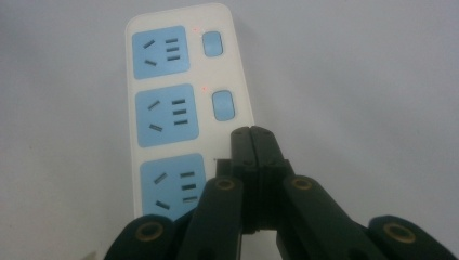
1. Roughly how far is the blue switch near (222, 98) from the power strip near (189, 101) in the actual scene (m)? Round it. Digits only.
0.02
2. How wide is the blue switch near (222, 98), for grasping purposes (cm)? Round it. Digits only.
1
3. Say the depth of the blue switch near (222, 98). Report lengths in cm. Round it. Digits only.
14
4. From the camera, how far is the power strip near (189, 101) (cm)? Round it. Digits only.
14
